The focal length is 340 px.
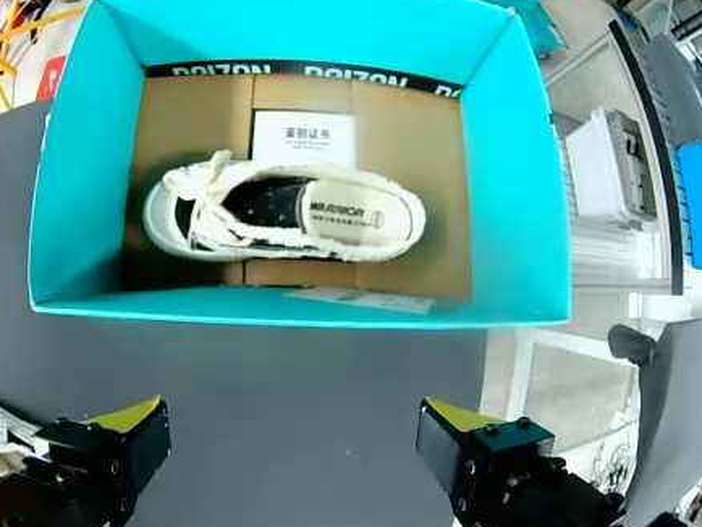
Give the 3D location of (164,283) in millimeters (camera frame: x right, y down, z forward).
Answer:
(-192, 19, 316)

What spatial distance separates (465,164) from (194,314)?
1.103 feet

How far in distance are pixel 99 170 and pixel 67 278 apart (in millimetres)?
112

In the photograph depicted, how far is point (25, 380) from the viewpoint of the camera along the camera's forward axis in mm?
274

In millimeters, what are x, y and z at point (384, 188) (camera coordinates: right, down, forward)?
(32, -69, 310)

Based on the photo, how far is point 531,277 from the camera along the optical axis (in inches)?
10.65

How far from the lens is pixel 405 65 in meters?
0.330

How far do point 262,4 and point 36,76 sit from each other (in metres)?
1.638

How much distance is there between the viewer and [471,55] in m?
0.306

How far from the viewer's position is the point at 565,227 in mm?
228

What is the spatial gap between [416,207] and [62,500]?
0.318 meters

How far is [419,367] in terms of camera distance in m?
0.364

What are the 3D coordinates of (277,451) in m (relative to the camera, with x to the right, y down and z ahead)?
(-0.076, 0.210, 0.332)

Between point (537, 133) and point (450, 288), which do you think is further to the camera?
point (450, 288)

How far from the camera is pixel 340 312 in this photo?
0.217 m

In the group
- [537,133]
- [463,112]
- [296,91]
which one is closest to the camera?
[537,133]

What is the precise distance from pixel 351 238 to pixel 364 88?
18.9cm

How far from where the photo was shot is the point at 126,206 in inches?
12.21

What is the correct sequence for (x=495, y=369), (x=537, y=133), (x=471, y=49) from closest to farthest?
(x=537, y=133) < (x=471, y=49) < (x=495, y=369)

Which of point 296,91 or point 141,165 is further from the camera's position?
point 296,91

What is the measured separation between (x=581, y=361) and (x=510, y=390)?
0.208 meters

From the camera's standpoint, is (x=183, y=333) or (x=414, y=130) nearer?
(x=183, y=333)

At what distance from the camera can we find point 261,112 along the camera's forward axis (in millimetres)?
345
